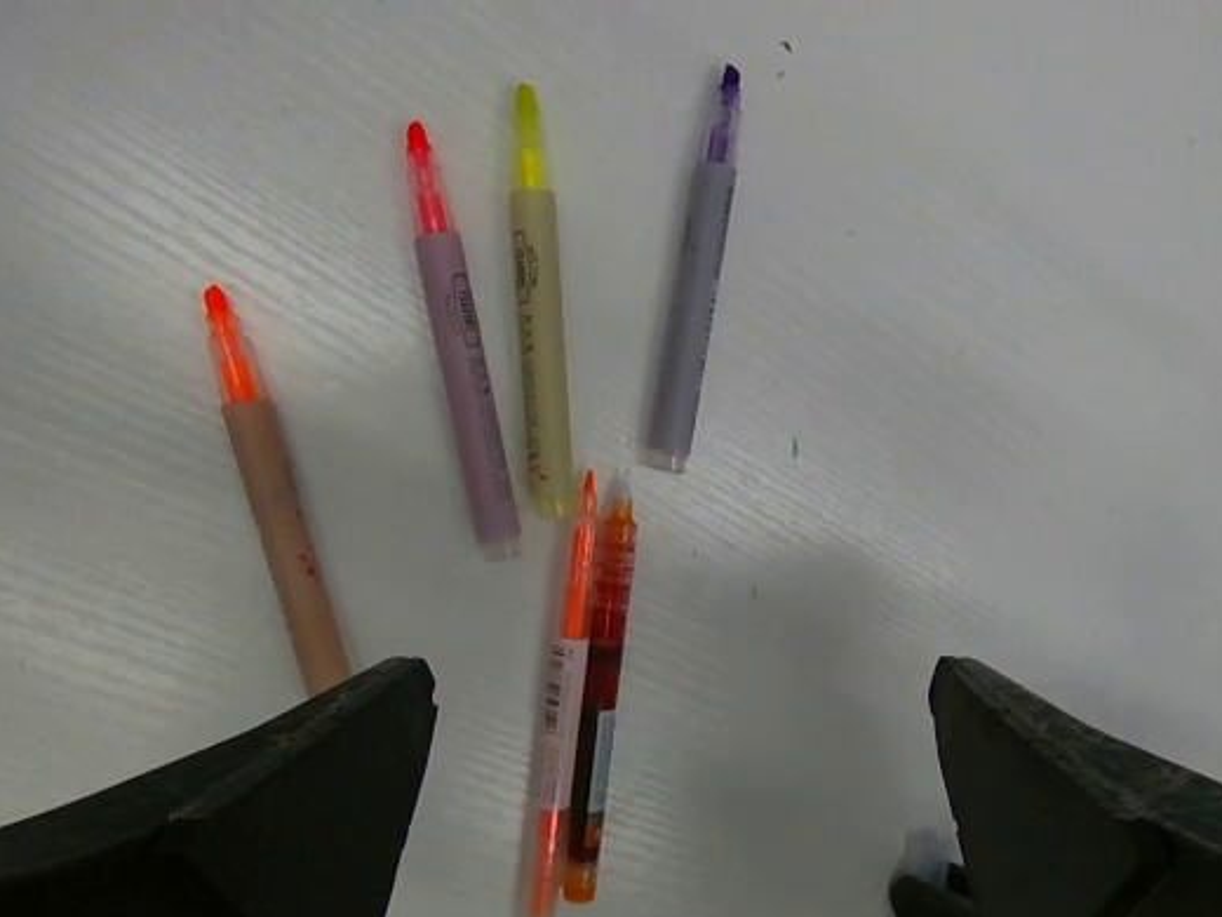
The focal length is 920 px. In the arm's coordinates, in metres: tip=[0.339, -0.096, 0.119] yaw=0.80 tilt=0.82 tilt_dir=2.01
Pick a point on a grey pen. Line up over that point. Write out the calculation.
Grey pen: pixel (692, 313)
Where the gripper would land: (554, 586)
Gap right in the image ≈ 0.036 m
Gap up in the image ≈ 0.071 m
Image right, in the arm's axes = (cos(yaw), sin(yaw)) = (cos(0.80), sin(0.80)) = (0.697, 0.717)
Image up, in the arm's axes = (-sin(yaw), cos(yaw)) = (-0.717, 0.697)
Move = gap right × image right + gap up × image up = 0.036 × (0.697, 0.717) + 0.071 × (-0.717, 0.697) = (-0.026, 0.075) m
Target = tip + move = (0.339, -0.096) + (-0.026, 0.075) = (0.313, -0.021) m
Length of the move = √((-0.026)² + 0.075²) = 0.079 m
Lined up before the move (within 0.02 m)? 0.079 ≥ 0.02, so no
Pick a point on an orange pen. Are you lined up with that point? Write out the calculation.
Orange pen: pixel (572, 645)
Where the gripper would land: (554, 586)
Gap right in the image ≈ 0.004 m
Gap up in the image ≈ -0.016 m
Image right, in the arm's axes = (cos(yaw), sin(yaw)) = (cos(0.80), sin(0.80)) = (0.697, 0.717)
Image up, in the arm's axes = (-sin(yaw), cos(yaw)) = (-0.717, 0.697)
Move = gap right × image right + gap up × image up = 0.004 × (0.697, 0.717) + (-0.016) × (-0.717, 0.697) = (0.014, -0.008) m
Target = tip + move = (0.339, -0.096) + (0.014, -0.008) = (0.353, -0.104) m
Length of the move = √(0.014² + (-0.008)²) = 0.016 m
Lined up (within 0.02 m)? 0.016 < 0.02, so yes
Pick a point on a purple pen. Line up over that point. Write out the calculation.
Purple pen: pixel (440, 250)
Where the gripper would land: (554, 586)
Gap right in the image ≈ -0.027 m
Gap up in the image ≈ 0.082 m
Image right, in the arm's axes = (cos(yaw), sin(yaw)) = (cos(0.80), sin(0.80)) = (0.697, 0.717)
Image up, in the arm's axes = (-sin(yaw), cos(yaw)) = (-0.717, 0.697)
Move = gap right × image right + gap up × image up = -0.027 × (0.697, 0.717) + 0.082 × (-0.717, 0.697) = (-0.078, 0.038) m
Target = tip + move = (0.339, -0.096) + (-0.078, 0.038) = (0.261, -0.058) m
Length of the move = √((-0.078)² + 0.038²) = 0.087 m
Lined up before the move (within 0.02 m)? 0.087 ≥ 0.02, so no
